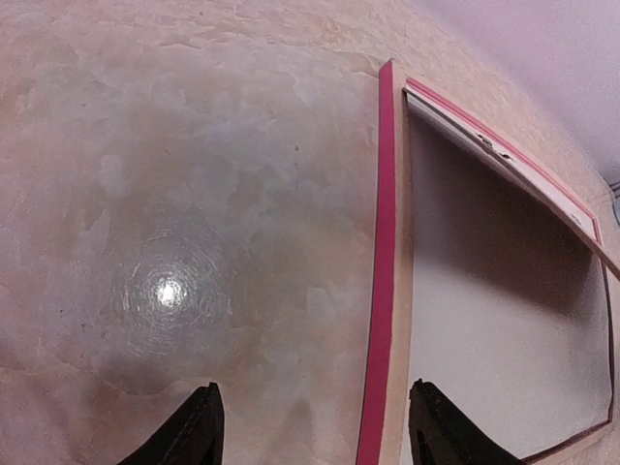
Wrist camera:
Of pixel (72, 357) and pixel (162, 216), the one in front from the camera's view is pixel (72, 357).
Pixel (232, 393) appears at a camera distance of 15 cm.
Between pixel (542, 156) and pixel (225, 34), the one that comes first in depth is pixel (225, 34).
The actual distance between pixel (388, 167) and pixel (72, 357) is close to 21 cm.
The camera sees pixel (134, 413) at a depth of 12 cm.
